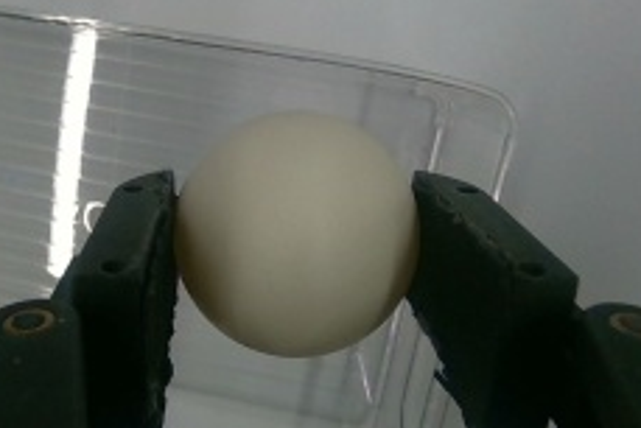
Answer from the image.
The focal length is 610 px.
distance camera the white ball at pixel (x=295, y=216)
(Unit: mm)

approximately 81 mm

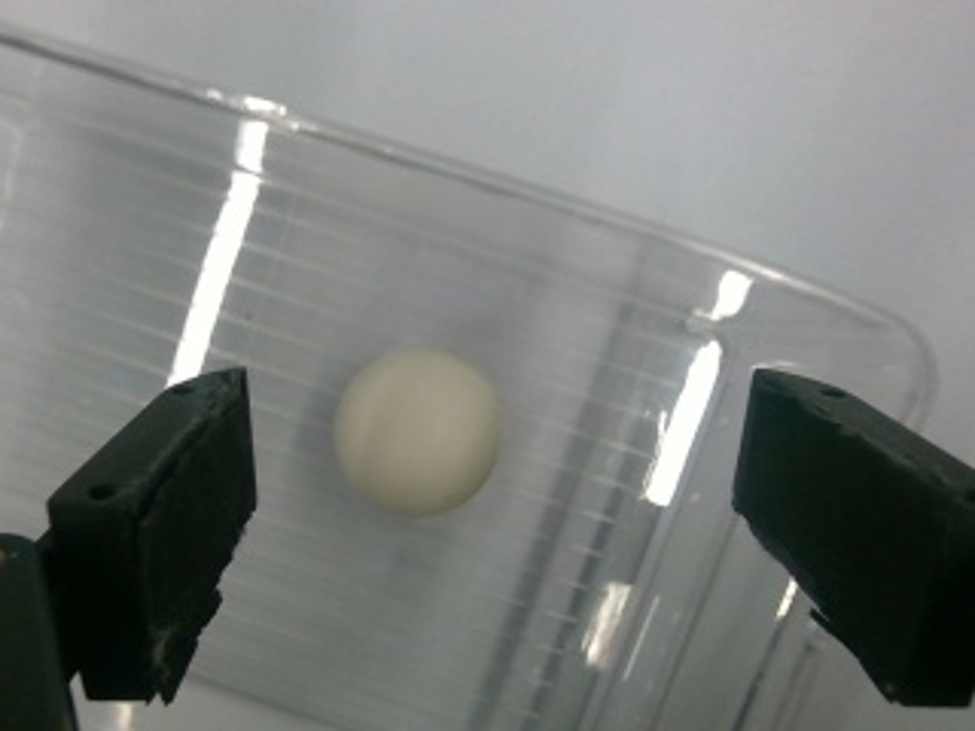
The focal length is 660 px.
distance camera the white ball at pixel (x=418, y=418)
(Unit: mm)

approximately 163 mm

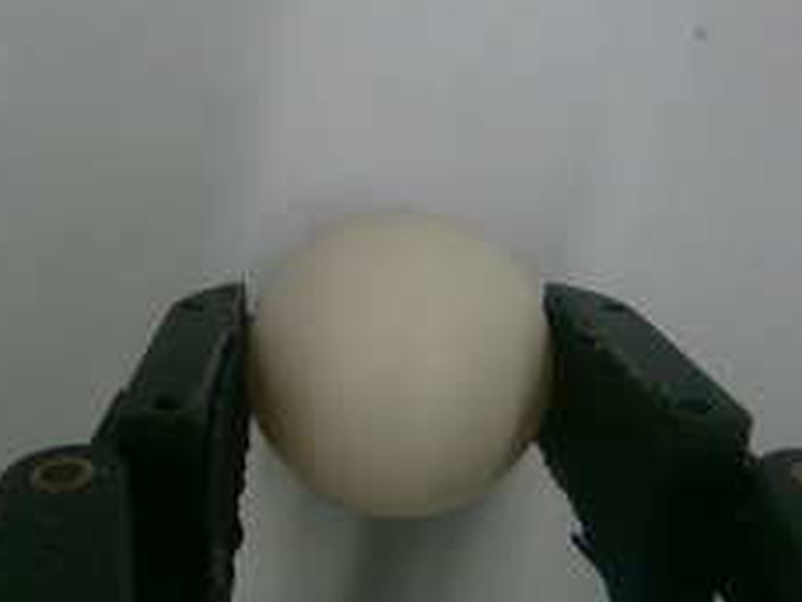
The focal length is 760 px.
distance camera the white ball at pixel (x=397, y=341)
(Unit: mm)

approximately 78 mm

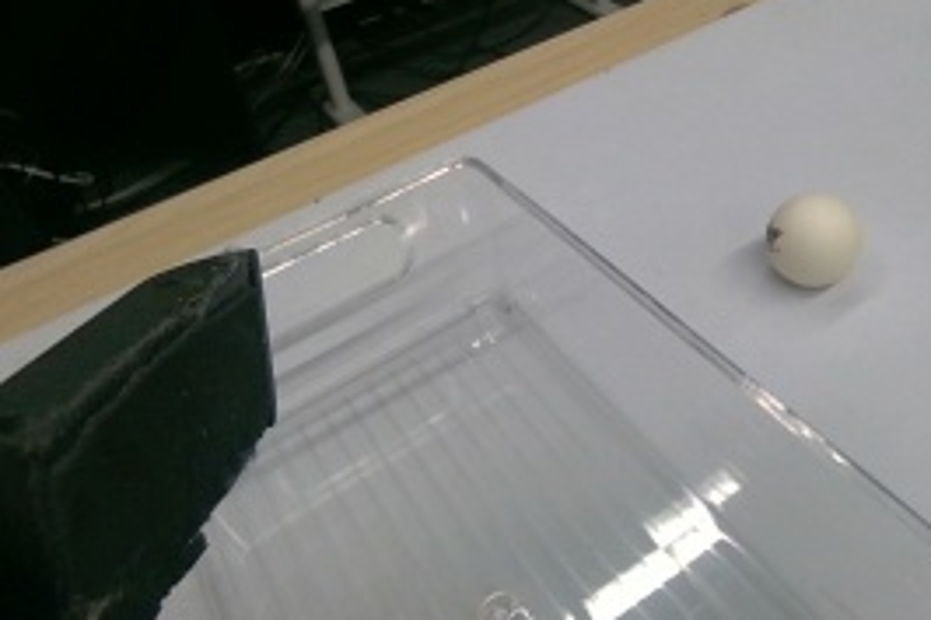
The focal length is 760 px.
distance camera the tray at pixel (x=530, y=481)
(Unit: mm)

approximately 284 mm

